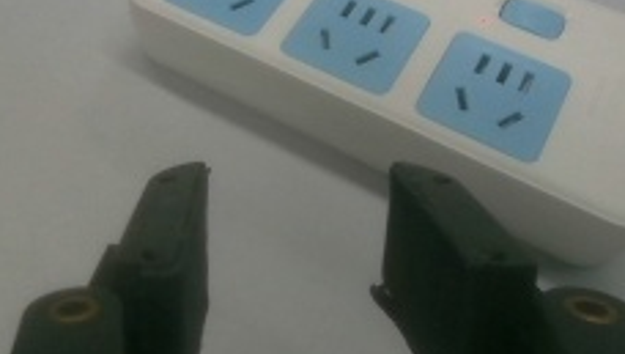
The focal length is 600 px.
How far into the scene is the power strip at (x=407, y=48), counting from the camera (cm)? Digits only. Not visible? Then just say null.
17.5
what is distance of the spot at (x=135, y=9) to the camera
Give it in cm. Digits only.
18.2
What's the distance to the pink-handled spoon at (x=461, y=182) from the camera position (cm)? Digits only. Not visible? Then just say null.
null
